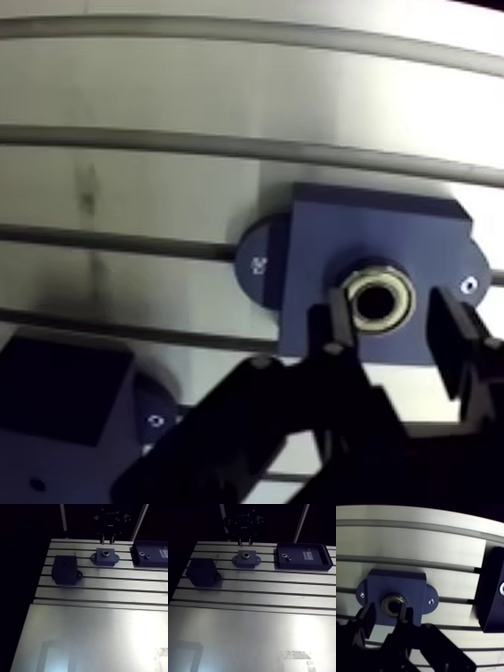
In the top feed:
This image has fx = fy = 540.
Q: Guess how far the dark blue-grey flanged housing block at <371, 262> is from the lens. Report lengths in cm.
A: Around 21.3 cm.
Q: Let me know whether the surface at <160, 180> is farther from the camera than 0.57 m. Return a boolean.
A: False
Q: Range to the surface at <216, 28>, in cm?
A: Around 21.0 cm.
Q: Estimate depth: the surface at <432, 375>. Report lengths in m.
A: Around 0.268 m.
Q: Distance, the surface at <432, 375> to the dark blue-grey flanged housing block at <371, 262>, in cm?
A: Around 9.5 cm.
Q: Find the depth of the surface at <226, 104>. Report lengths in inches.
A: Around 8.5 in.
